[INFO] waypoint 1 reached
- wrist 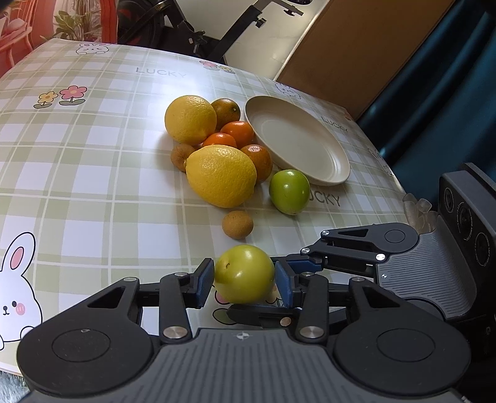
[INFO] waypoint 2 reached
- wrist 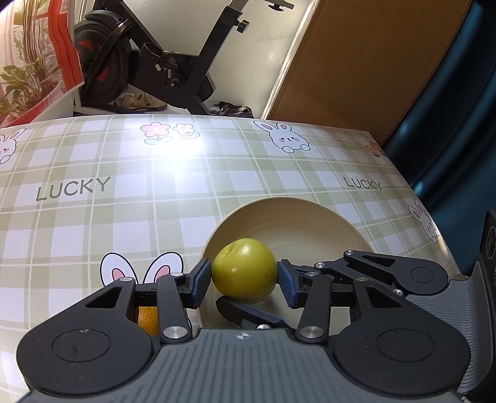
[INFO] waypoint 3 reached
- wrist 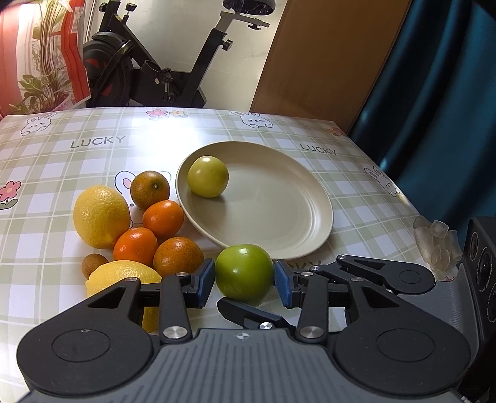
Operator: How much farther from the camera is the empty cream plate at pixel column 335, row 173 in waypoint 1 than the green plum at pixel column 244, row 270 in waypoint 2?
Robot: 0.203 m
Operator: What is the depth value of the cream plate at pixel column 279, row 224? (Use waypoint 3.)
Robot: 0.269 m
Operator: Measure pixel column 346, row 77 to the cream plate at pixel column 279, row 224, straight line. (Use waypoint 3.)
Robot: 0.518 m
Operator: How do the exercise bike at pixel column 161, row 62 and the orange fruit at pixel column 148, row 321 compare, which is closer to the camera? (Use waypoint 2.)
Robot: the orange fruit
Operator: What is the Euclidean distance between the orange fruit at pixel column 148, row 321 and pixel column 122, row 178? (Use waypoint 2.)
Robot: 0.159 m
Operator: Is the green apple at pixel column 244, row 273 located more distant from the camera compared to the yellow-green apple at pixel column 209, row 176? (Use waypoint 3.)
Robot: nope
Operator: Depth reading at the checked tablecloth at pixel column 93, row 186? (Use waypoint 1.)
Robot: 0.174 m
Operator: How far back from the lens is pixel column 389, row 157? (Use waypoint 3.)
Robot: 0.537 m
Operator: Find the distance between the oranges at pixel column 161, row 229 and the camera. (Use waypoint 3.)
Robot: 0.201 m
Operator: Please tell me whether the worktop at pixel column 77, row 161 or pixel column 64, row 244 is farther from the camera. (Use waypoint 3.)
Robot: the worktop at pixel column 77, row 161
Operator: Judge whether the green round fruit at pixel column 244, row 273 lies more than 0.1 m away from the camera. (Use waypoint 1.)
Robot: yep
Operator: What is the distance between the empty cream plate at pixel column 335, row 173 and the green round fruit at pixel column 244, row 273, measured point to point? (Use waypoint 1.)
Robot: 0.267 m
